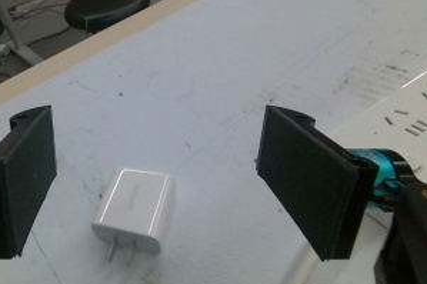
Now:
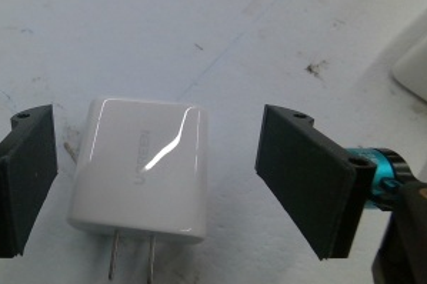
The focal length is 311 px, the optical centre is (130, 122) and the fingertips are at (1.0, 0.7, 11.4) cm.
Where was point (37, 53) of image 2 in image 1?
[93, 143]
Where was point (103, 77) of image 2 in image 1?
[128, 159]
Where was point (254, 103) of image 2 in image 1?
[215, 179]
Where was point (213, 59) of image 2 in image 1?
[195, 152]
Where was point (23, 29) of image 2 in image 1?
[87, 129]
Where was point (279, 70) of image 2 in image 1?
[235, 160]
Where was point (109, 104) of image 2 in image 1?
[125, 173]
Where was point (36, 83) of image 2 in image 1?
[89, 160]
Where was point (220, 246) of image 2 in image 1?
[177, 258]
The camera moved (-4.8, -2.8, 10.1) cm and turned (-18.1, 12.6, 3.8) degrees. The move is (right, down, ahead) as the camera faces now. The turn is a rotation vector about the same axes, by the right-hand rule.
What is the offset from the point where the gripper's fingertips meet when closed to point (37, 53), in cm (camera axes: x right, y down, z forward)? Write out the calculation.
Same point in image 1: (93, 143)
Lens distortion: small
With the camera's turn undone = (93, 143) rotated by (18.1, -12.6, -3.8) degrees = (16, 46)
Disparity in x = 16 - 37 = -21 px
Pixels from centre = 16 - 130 = -114 px
Depth = (focal length · move right - pixels from centre · move ahead) / disparity = (311 · (-4.8) - (-114) · 10.1) / (-21) = (-1492.8 - (-1151.4)) / (-21) = -341.4 / (-21) = 16.3 cm
Right of the camera = (x - centre x) · depth / focal length = (37 - 130) · 16.3 / 311 = -4.9 cm
Down from the camera = (y - centre y) · depth / focal length = (53 - 122) · 16.3 / 311 = -3.6 cm
From the fingertips = (right, down, depth) - fingertips = (-4.9, -3.6, 16.3) - (1.0, 0.7, 11.4) = (-5.9, -4.3, 4.9) cm
Is that point where the fingertips would close? no
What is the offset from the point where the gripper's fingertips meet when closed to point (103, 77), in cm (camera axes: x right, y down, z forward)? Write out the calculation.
Same point in image 1: (128, 159)
Lens distortion: small
With the camera's turn undone = (128, 159) rotated by (18.1, -12.6, -3.8) degrees = (57, 62)
Disparity in x = 57 - 103 = -46 px
Pixels from centre = 57 - 130 = -73 px
Depth = (focal length · move right - pixels from centre · move ahead) / disparity = (311 · (-4.8) - (-73) · 10.1) / (-46) = (-1492.8 - (-737.3)) / (-46) = -755.5 / (-46) = 16.4 cm
Right of the camera = (x - centre x) · depth / focal length = (103 - 130) · 16.4 / 311 = -1.4 cm
Down from the camera = (y - centre y) · depth / focal length = (77 - 122) · 16.4 / 311 = -2.4 cm
From the fingertips = (right, down, depth) - fingertips = (-1.4, -2.4, 16.4) - (1.0, 0.7, 11.4) = (-2.4, -3.1, 5.0) cm
Is that point where the fingertips would close? no
